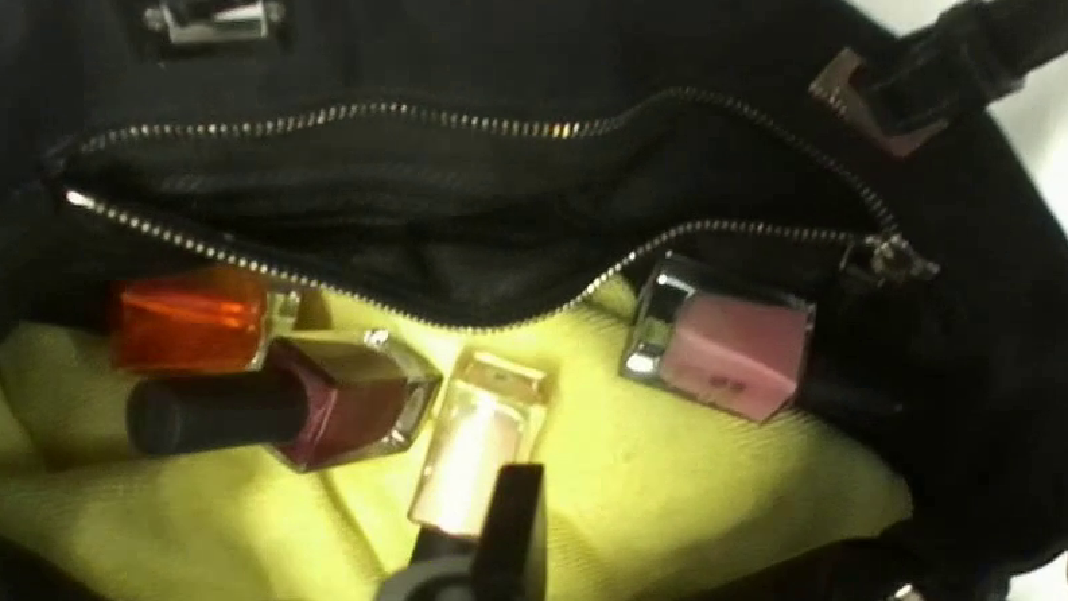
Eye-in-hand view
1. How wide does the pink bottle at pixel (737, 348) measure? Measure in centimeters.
roughly 4.5 cm
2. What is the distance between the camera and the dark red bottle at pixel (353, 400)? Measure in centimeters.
About 24.3 cm from the camera.
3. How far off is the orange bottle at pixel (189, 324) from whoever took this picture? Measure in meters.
The orange bottle at pixel (189, 324) sits about 0.248 m away.
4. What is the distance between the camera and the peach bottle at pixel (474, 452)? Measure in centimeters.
Maybe 25.5 cm.
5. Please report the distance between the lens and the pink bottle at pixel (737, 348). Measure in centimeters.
Approximately 24.6 cm.
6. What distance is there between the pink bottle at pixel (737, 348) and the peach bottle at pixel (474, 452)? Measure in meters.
It's about 0.073 m.
